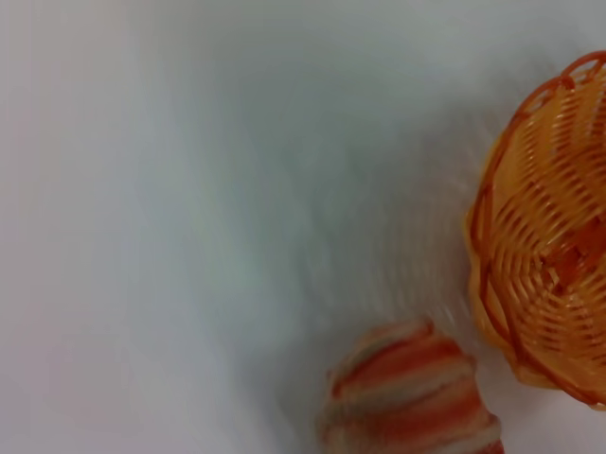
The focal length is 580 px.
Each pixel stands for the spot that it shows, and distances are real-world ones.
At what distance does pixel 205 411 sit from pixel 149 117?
10.8 centimetres

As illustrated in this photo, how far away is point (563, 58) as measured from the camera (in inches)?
11.99

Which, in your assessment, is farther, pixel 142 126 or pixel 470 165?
pixel 470 165

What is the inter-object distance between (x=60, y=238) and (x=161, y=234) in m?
0.033

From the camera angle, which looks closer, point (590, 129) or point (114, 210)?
point (114, 210)

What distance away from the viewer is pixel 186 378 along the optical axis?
0.191 meters

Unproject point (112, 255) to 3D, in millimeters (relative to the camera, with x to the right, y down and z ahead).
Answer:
(-62, 9, 196)

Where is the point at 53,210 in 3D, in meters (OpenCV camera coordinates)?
(-0.081, -0.006, 0.194)

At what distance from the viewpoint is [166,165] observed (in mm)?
212

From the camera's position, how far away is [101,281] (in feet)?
0.629

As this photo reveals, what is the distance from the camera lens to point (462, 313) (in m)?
0.236

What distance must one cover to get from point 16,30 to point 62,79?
2.4 centimetres

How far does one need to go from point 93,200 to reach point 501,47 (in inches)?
8.33

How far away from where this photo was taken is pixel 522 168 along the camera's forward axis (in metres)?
0.246

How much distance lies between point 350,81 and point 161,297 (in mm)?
126

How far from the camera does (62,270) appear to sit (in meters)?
0.189

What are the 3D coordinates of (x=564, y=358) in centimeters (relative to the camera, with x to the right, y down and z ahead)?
(10.0, 4.9, 21.8)

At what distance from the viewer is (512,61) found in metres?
0.291

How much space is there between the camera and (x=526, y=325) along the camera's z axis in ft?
0.729

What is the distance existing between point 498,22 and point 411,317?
0.167 m

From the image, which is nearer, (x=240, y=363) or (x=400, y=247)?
(x=240, y=363)
